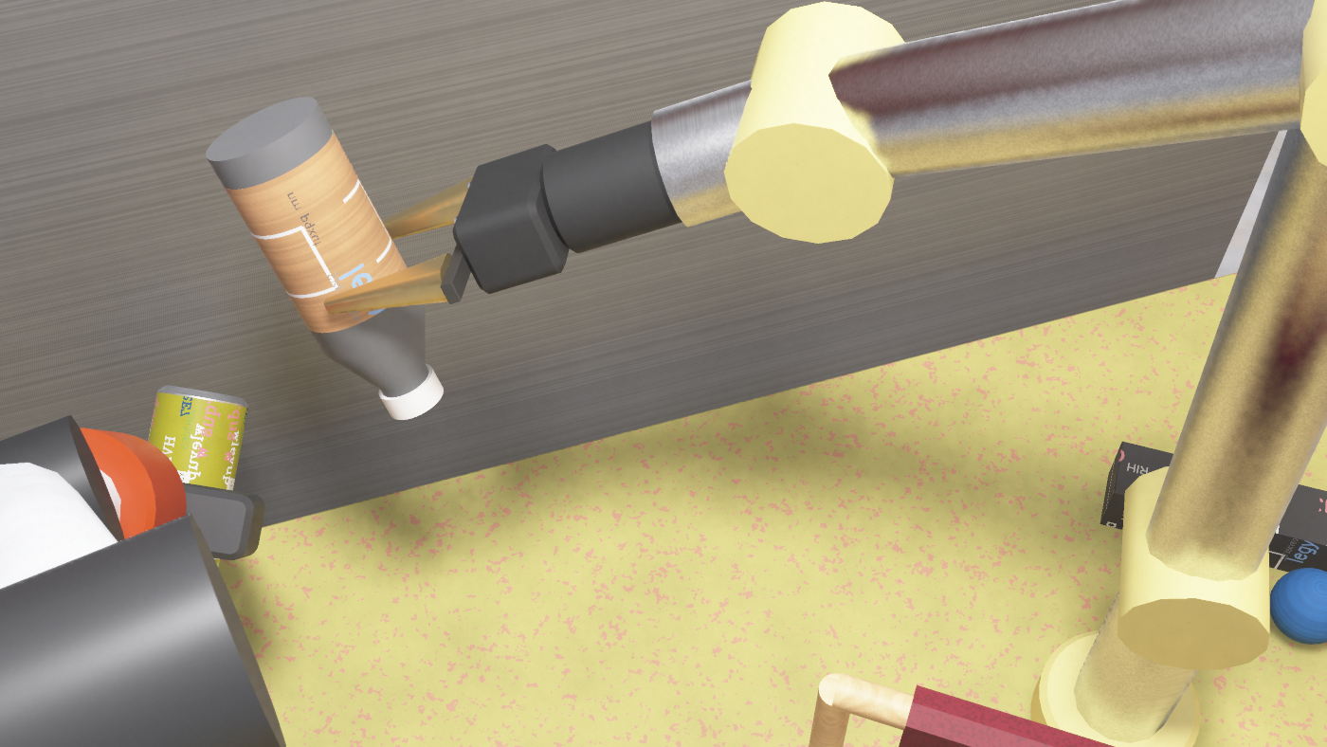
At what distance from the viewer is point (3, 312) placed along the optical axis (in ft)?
2.808

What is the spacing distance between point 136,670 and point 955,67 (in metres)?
0.399

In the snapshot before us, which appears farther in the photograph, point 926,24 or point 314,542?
point 314,542

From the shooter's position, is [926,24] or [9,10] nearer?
[9,10]

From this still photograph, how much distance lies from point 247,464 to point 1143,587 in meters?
0.599

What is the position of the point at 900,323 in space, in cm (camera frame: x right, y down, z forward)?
(18.0, -3.8, 114.1)

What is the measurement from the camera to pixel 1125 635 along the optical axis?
2.485 ft

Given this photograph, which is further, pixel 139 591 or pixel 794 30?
pixel 794 30

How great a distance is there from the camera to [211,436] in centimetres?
87.8

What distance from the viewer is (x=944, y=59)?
591 millimetres

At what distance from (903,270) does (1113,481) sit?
214 millimetres

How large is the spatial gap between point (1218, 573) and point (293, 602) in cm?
56.7

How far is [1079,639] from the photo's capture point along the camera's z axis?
91.5 cm

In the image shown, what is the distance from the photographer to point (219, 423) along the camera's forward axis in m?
0.881

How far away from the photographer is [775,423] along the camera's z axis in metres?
1.054

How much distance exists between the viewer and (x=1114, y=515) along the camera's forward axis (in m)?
0.990

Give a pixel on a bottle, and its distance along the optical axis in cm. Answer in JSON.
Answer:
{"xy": [325, 245], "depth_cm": 69.2}

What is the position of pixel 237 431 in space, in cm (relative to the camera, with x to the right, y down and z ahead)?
(-25.3, 3.5, 89.3)
